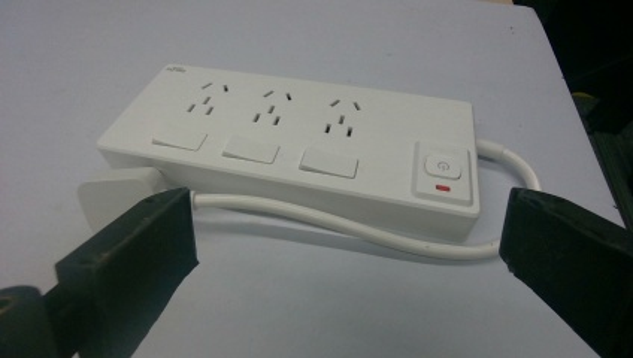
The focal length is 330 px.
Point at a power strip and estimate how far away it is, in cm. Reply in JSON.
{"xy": [359, 152], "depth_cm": 17.6}
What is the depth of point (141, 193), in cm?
15.6
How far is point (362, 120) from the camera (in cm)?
19.3
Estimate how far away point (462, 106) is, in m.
0.198
